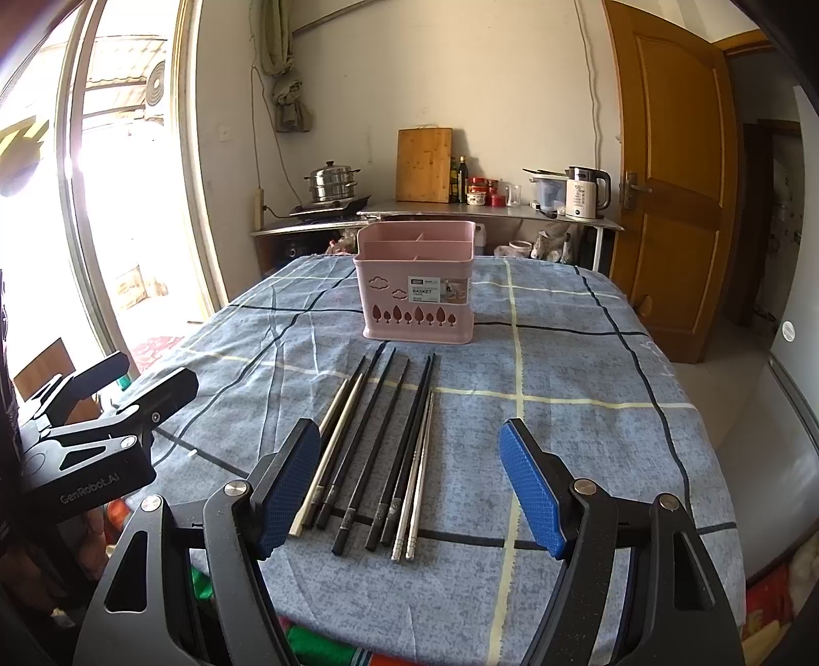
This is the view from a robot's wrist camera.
Comparing how far the blue checked cloth and the cutting board are from the camera, the nearer is the blue checked cloth.
Of the pink divided utensil basket and the thin dark chopstick near column 362, row 482, the one in front from the camera's view is the thin dark chopstick.
The estimated width of the pink divided utensil basket is 13.7 centimetres.
